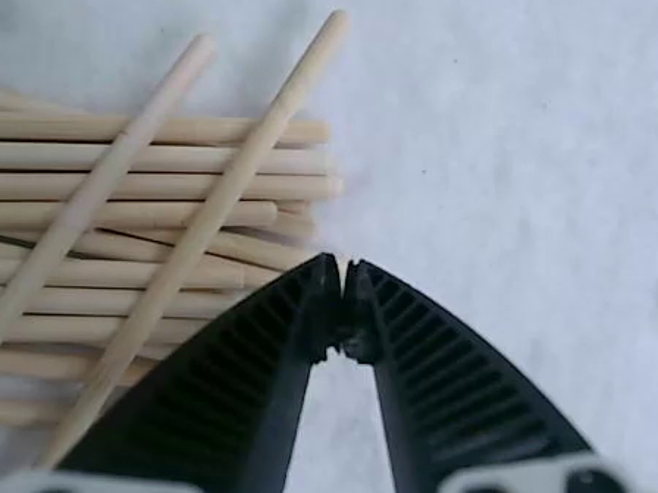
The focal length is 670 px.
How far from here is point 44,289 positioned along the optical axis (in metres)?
0.158

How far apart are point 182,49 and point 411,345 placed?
10.0 centimetres

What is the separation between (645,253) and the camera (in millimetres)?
179

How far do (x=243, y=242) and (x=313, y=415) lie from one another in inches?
1.87

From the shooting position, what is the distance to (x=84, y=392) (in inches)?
6.27

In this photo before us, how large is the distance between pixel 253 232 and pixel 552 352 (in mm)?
85

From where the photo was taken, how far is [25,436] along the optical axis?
0.539 ft

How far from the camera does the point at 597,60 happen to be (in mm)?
176

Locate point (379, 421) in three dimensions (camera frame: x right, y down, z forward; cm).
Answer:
(1.3, 4.4, 17.3)

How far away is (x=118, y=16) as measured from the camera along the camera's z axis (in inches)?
6.44

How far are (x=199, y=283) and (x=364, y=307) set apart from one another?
5.4cm

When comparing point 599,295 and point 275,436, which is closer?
point 275,436

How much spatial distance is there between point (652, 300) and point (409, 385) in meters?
0.110

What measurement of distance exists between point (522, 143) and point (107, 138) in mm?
105

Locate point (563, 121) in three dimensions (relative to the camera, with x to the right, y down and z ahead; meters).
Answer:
(0.063, -0.034, 0.176)

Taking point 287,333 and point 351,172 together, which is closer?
point 287,333

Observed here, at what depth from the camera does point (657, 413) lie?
0.592 feet

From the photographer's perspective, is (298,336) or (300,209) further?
(300,209)

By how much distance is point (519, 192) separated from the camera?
175 millimetres

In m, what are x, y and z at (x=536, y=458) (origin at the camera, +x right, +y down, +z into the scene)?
(0.026, 0.026, 0.085)

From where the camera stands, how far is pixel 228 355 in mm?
108
